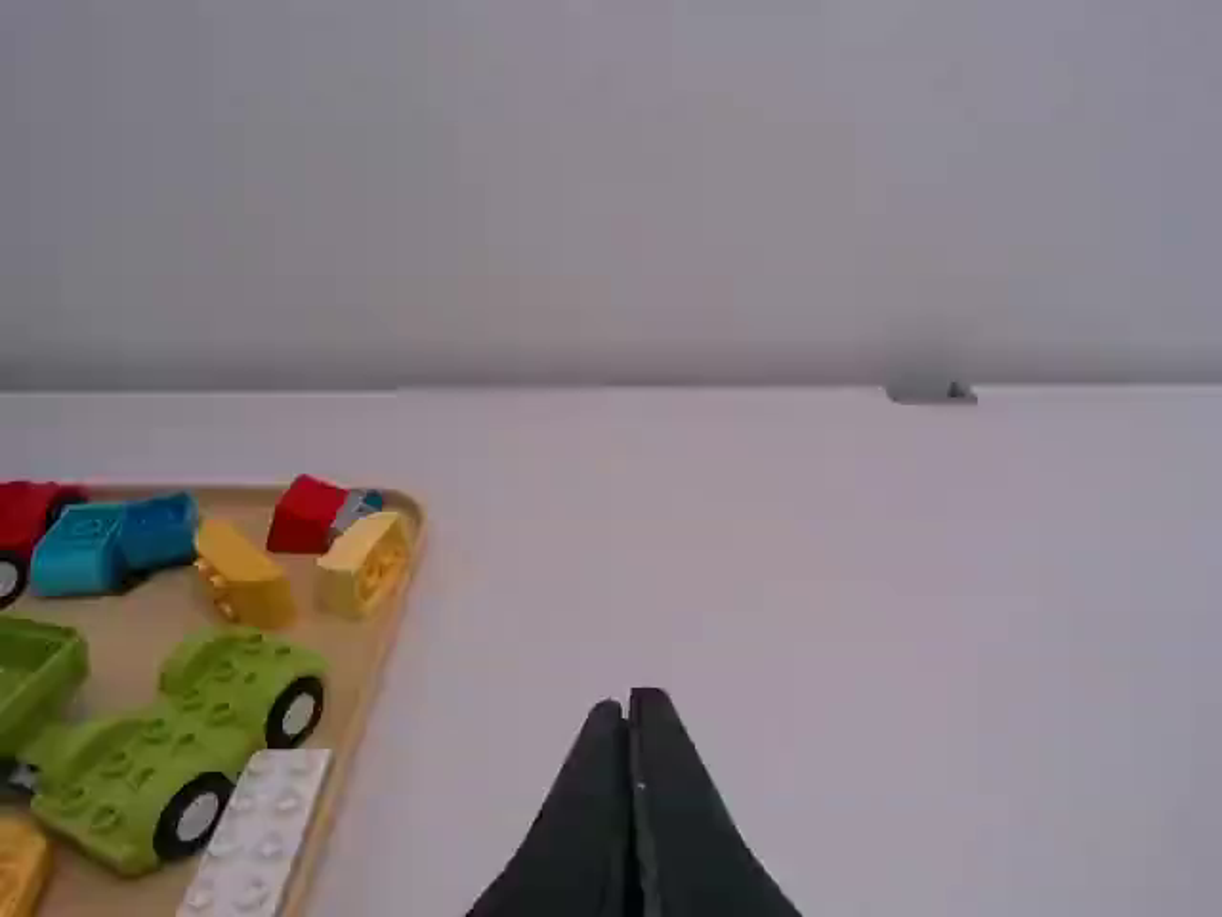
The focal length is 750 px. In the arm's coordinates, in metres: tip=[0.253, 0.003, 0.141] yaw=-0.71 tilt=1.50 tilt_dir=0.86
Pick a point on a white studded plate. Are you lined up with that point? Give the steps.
White studded plate: at (254, 831)
Going straight down, the gripper lands: below the picture
Offset right in the picture ≈ -0.132 m
Offset up in the picture ≈ 0.094 m
Picture right, in the arm's axes = (cos(yaw), sin(yaw)) = (cos(-0.71), sin(-0.71)) = (0.758, -0.652)
Picture up, in the arm's axes = (-sin(yaw), cos(yaw)) = (0.652, 0.758)
Move = offset right · picture right + offset up · picture up = -0.132 · (0.758, -0.652) + 0.094 · (0.652, 0.758) = (-0.039, 0.157) m
Goal = tip + move = (0.253, 0.003) + (-0.039, 0.157) = (0.214, 0.160) m
Length of the move = √((-0.039)² + 0.157²) = 0.162 m
Lined up (within 0.02 m)? 0.162 ≥ 0.02, so no
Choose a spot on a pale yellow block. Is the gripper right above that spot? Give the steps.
Pale yellow block: at (365, 562)
Going straight down, the gripper lands: below the picture
Offset right in the picture ≈ -0.125 m
Offset up in the picture ≈ 0.216 m
Picture right, in the arm's axes = (cos(yaw), sin(yaw)) = (cos(-0.71), sin(-0.71)) = (0.758, -0.652)
Picture up, in the arm's axes = (-sin(yaw), cos(yaw)) = (0.652, 0.758)
Move = offset right · picture right + offset up · picture up = -0.125 · (0.758, -0.652) + 0.216 · (0.652, 0.758) = (0.046, 0.245) m
Goal = tip + move = (0.253, 0.003) + (0.046, 0.245) = (0.299, 0.248) m
Length of the move = √(0.046² + 0.245²) = 0.249 m
Lined up (within 0.02 m)? 0.249 ≥ 0.02, so no
